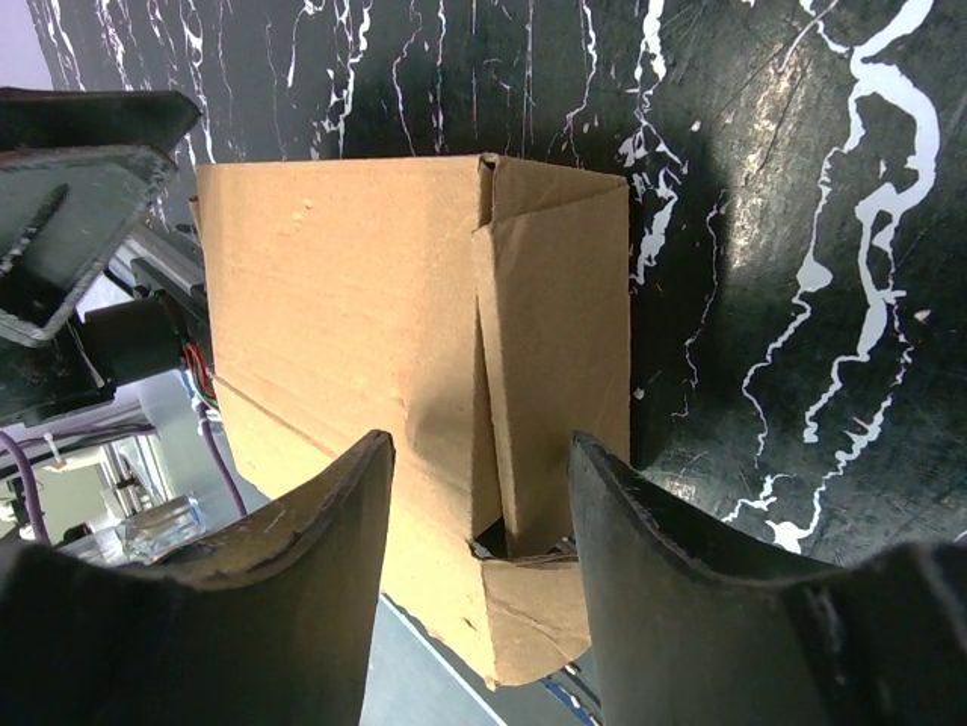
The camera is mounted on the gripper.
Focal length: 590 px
sideways offset of the box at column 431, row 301 from fingertips: 0.012 metres to the left
fingertips to the box along approach axis: 0.021 metres
